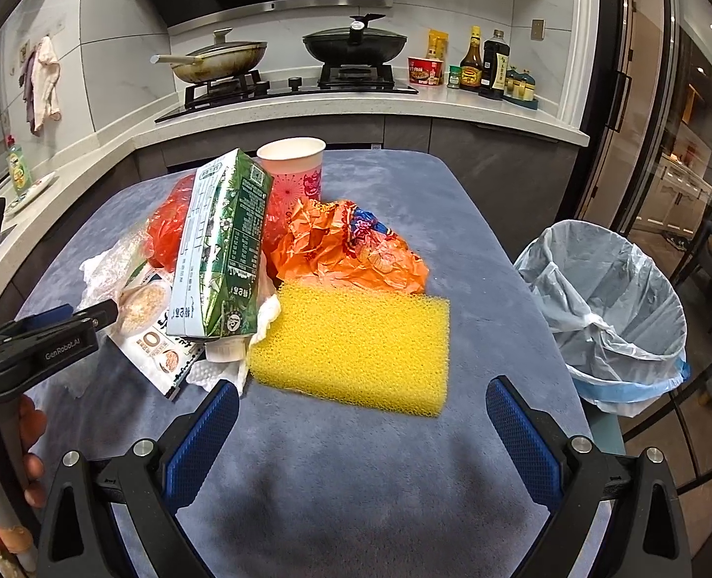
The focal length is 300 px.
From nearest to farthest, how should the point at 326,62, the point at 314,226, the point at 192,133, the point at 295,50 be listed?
the point at 314,226, the point at 192,133, the point at 326,62, the point at 295,50

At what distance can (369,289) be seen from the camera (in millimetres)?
210

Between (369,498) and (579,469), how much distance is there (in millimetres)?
121

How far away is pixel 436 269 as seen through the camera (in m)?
0.27

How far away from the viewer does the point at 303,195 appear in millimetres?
294

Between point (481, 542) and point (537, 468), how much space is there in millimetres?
102

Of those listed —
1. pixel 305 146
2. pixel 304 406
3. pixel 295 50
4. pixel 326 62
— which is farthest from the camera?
pixel 295 50

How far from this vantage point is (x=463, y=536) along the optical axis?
0.383ft

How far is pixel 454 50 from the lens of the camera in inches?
36.08

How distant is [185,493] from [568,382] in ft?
0.79

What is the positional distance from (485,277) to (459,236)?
65 millimetres

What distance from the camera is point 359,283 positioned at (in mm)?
221

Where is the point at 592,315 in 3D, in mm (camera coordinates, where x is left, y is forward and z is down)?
(-211, 212, 22)

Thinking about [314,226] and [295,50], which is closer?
[314,226]

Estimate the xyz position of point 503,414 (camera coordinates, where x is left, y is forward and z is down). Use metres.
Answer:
(-0.052, 0.092, 0.044)

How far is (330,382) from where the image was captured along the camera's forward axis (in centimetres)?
16.9

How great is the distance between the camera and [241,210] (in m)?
0.17

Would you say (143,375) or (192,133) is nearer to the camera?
(143,375)

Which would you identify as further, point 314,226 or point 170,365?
point 314,226

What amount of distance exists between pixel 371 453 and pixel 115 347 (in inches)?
9.29

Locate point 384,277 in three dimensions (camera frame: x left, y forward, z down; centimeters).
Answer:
(-2.1, 21.6, -0.8)

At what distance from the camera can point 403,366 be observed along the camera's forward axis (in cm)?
16.8

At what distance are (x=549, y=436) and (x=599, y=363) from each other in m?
0.23
